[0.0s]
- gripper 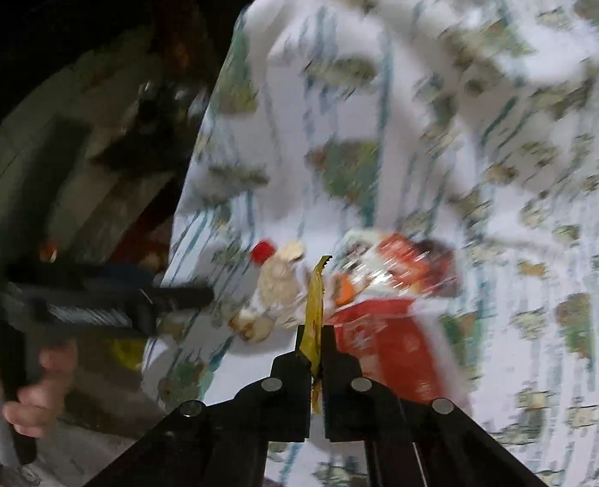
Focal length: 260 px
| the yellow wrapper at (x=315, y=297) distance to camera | 149 mm |
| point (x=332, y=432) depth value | 59 mm |
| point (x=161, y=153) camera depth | 487 mm |
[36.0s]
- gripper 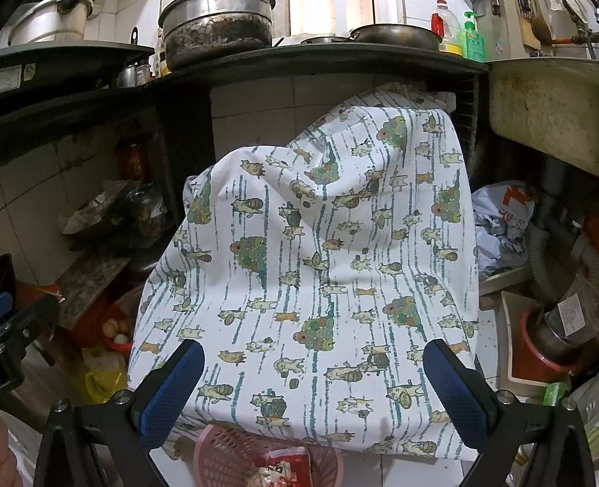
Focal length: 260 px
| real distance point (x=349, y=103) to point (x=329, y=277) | 394 mm |
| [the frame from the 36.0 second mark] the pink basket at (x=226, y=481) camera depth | 329 mm |
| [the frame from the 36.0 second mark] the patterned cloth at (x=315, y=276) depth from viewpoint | 499 mm |
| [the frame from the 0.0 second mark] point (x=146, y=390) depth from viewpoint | 220 mm |
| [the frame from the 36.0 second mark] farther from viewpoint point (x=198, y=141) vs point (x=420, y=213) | point (x=198, y=141) |
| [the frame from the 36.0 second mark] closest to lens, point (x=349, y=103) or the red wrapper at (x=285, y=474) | the red wrapper at (x=285, y=474) |
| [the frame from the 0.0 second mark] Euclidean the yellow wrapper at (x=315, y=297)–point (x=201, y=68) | 477 mm |
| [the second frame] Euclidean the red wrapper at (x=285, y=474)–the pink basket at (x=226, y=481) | 132 mm |
